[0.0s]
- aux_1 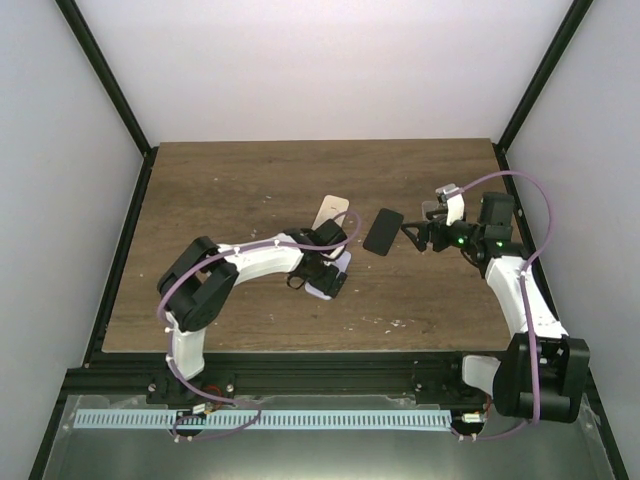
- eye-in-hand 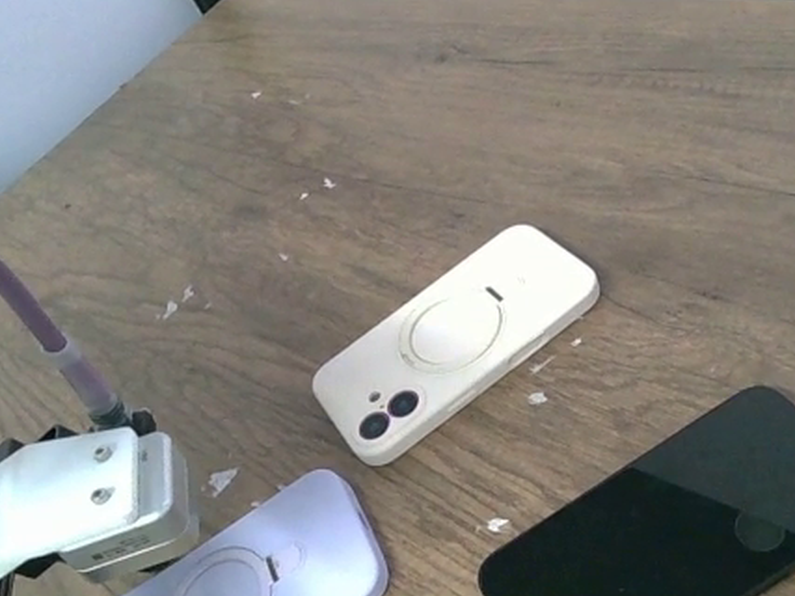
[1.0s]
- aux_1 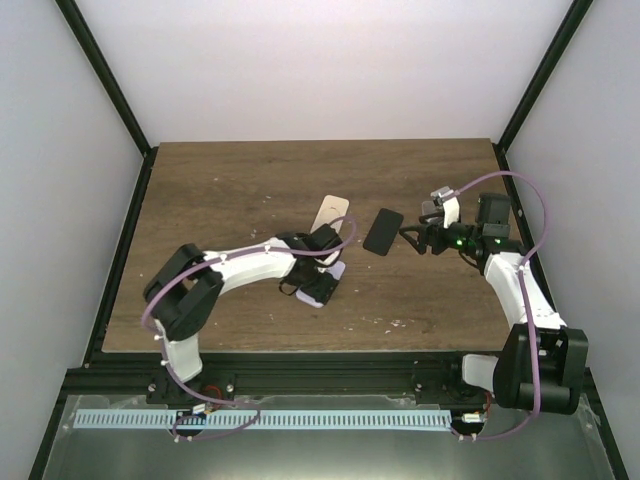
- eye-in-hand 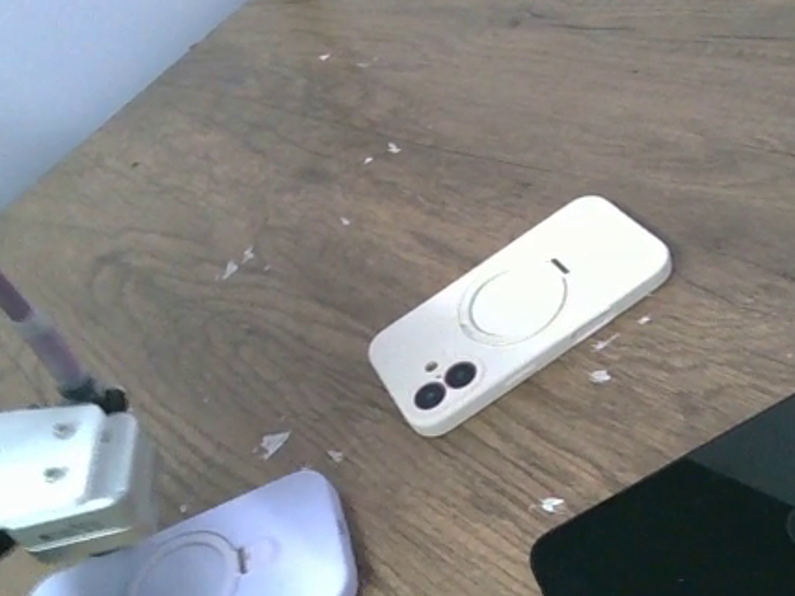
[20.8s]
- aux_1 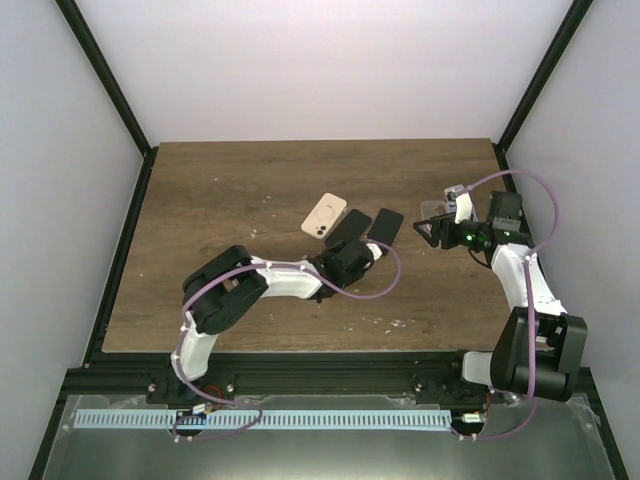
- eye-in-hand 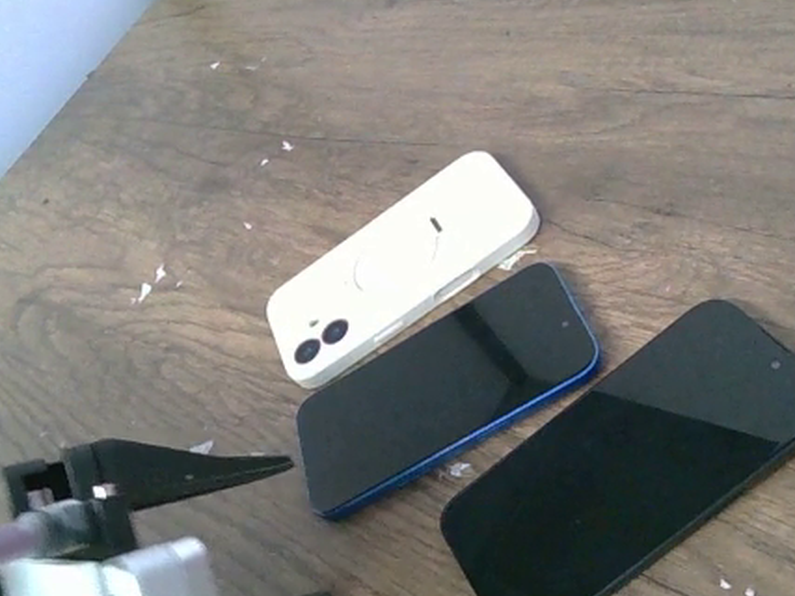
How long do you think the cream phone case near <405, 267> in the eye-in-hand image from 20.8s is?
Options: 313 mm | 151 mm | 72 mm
151 mm
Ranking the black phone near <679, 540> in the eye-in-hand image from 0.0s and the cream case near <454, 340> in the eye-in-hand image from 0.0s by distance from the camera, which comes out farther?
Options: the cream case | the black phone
the cream case
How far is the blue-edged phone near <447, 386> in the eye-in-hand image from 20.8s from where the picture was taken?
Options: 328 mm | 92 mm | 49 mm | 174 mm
328 mm
